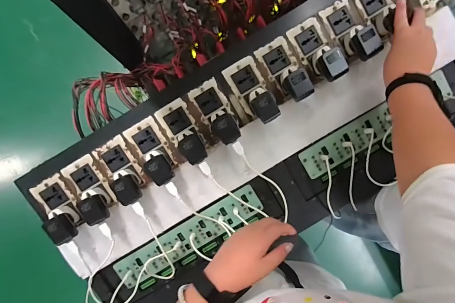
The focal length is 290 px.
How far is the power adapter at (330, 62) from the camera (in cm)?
49.6
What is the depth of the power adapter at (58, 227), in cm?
51.6
